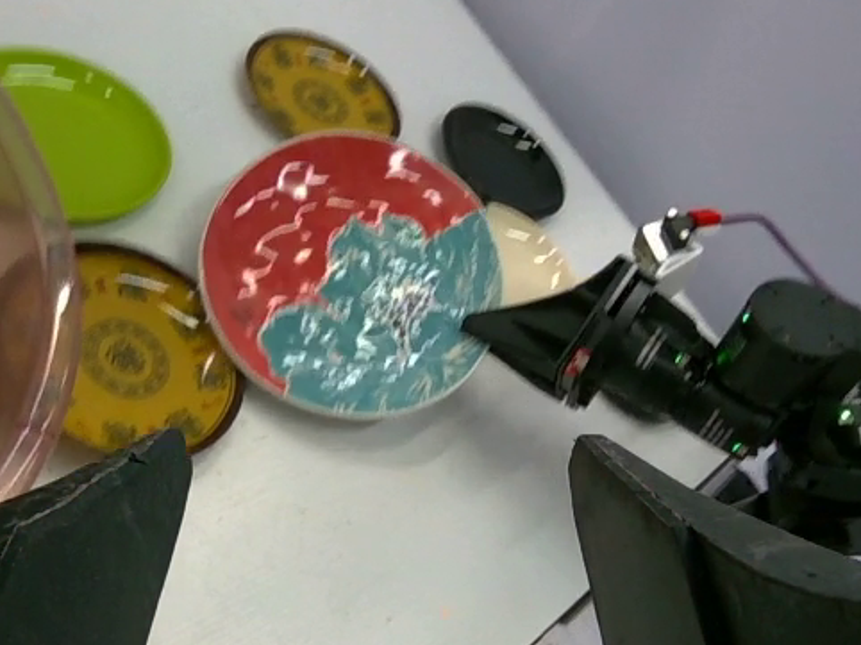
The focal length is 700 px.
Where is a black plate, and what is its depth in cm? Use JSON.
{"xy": [495, 152], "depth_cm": 73.1}
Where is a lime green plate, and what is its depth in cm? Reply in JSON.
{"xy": [99, 134], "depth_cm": 50.0}
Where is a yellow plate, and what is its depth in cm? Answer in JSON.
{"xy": [313, 86], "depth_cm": 64.8}
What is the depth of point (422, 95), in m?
0.734
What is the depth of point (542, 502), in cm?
54.4
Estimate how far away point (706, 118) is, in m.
0.771
